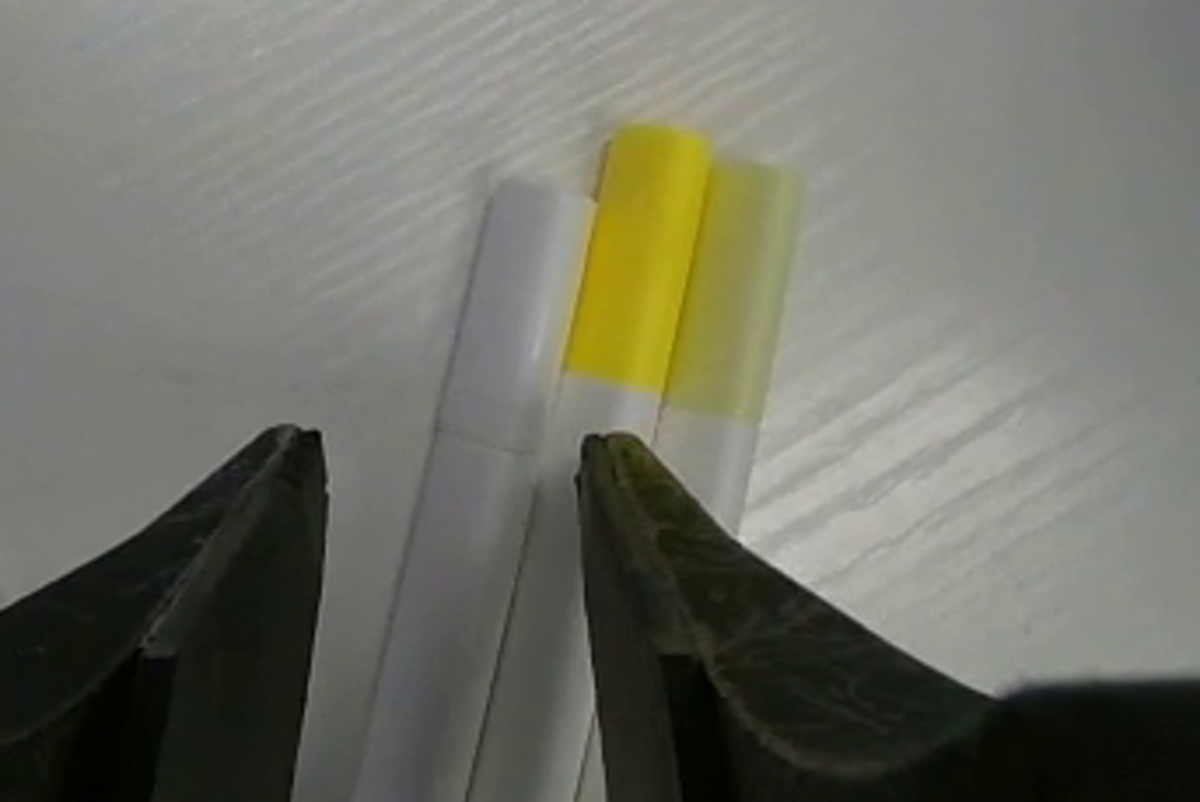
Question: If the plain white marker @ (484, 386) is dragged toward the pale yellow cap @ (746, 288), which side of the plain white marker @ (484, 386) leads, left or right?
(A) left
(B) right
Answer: (B)

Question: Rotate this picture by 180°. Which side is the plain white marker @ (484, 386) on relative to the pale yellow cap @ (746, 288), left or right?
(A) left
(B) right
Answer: (B)

